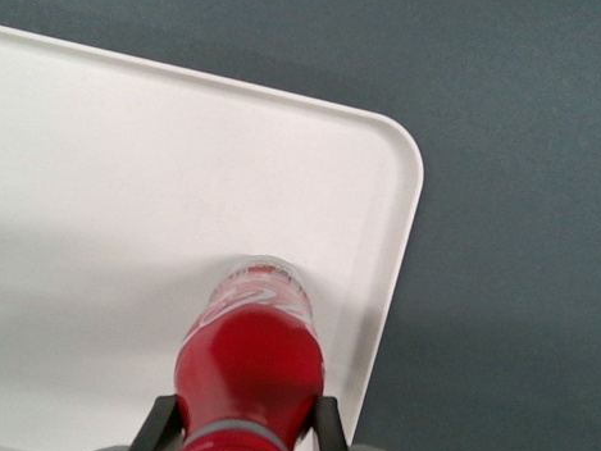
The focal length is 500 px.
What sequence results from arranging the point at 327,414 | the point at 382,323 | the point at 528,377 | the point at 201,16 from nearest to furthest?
the point at 327,414 → the point at 201,16 → the point at 382,323 → the point at 528,377

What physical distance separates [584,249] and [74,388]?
0.326 meters

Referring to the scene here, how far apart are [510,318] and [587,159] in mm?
105

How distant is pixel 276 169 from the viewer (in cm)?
28.7

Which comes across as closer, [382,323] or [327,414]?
[327,414]

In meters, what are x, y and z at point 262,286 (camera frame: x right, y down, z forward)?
(-0.017, 0.027, 0.217)

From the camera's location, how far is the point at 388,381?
1.022 ft

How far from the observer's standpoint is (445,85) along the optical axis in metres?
0.292

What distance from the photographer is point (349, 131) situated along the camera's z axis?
288 millimetres

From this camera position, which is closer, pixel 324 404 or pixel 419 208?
pixel 324 404

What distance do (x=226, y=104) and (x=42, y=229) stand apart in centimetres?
13.0

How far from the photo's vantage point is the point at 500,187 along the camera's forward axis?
0.990 ft

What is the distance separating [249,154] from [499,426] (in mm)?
237

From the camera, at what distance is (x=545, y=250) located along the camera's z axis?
1.013 ft

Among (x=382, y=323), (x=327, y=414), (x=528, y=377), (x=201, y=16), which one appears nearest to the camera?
(x=327, y=414)

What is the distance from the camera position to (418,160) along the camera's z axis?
286 millimetres

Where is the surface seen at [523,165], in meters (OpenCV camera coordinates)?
(0.131, -0.035, 0.301)

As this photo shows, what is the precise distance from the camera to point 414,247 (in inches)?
11.90

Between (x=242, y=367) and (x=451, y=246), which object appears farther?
(x=451, y=246)

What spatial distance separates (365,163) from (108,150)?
148mm

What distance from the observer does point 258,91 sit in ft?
0.923

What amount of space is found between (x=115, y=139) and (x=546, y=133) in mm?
250

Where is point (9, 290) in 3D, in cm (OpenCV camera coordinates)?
(-17.4, 3.9, 28.3)
